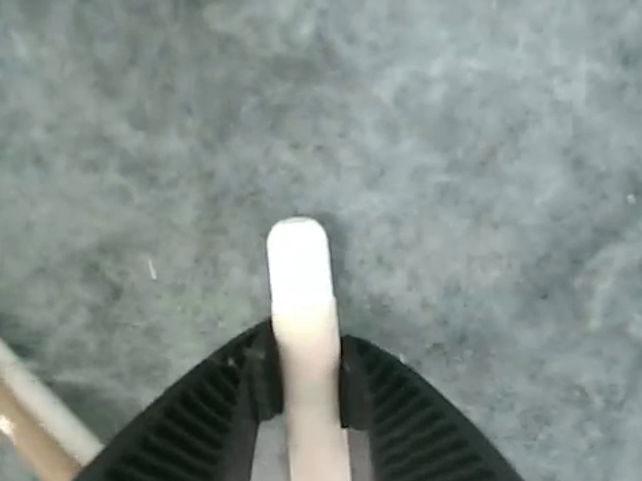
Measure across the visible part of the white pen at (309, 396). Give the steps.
True size ≈ 1.0 cm
Edges: (285, 399), (337, 394)
Size in pixels = √((337 − 285)² + (399 − 394)²) = 52 px
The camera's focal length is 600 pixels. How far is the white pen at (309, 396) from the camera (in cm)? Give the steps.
Depth = focal length × true size ÷ size in pixels = 600 × 1.0 ÷ 52 = 11.5 cm
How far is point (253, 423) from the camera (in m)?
0.11
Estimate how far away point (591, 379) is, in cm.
12.8
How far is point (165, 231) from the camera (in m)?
0.11
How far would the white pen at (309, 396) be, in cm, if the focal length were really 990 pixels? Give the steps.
Depth = focal length × true size ÷ size in pixels = 990 × 1.0 ÷ 52 = 19.0 cm
